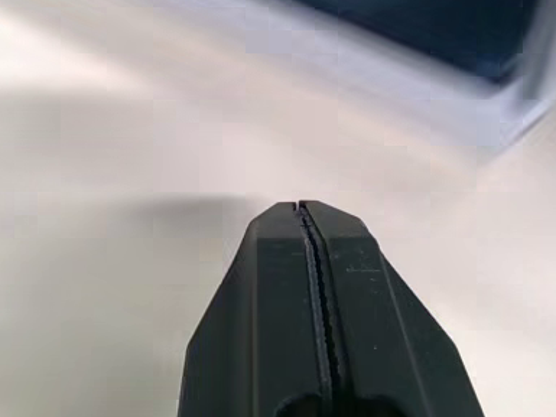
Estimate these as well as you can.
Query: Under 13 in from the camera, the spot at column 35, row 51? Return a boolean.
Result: True
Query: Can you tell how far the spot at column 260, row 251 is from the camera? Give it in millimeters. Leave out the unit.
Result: 74
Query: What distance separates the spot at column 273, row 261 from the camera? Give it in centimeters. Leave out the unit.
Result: 7.2
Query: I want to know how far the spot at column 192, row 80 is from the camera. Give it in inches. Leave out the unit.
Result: 5.5
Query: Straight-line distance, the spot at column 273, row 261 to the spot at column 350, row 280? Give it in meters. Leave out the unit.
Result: 0.010
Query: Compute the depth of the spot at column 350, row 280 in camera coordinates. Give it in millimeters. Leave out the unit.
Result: 69
